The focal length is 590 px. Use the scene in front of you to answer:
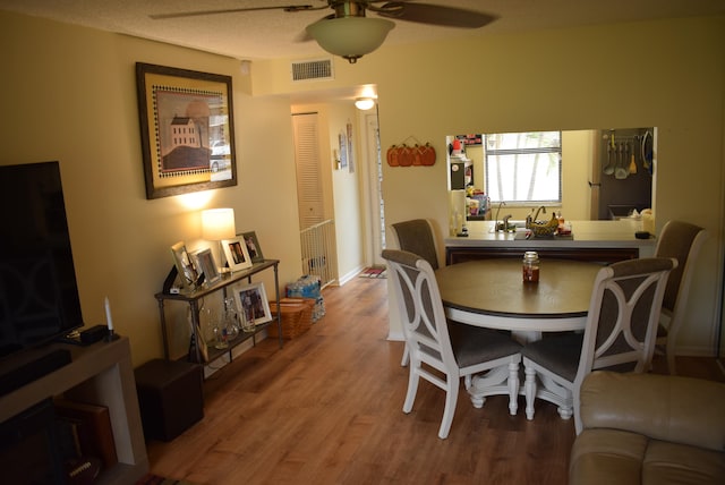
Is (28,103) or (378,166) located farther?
(378,166)

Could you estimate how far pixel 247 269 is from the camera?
430 centimetres

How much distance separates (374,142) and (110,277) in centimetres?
432

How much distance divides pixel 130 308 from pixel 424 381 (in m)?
1.90

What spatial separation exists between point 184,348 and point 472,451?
2.08 m

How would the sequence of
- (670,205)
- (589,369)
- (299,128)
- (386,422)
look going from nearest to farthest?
(589,369) < (386,422) < (670,205) < (299,128)

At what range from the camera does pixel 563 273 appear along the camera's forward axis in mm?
3654

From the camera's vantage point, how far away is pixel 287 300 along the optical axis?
5.04m

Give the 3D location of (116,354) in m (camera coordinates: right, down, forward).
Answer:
(-1.16, 0.53, 2.77)

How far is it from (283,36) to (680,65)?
2585 millimetres

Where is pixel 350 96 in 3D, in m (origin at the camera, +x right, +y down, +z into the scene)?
(-0.10, -1.28, 5.17)

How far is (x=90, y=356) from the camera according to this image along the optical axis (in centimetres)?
264

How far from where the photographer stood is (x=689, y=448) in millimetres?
2121

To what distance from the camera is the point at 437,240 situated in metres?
4.49

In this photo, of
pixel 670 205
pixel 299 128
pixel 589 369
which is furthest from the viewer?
pixel 299 128

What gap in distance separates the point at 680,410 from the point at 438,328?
1.18 m

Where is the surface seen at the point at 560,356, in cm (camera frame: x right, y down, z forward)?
(102, 59, 304)

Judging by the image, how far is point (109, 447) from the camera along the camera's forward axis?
9.43 feet

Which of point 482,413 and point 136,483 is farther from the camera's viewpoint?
point 482,413

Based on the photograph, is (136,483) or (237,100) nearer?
(136,483)

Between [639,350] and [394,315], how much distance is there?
6.77 ft

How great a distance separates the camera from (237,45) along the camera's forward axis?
12.8 ft

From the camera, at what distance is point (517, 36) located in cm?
410
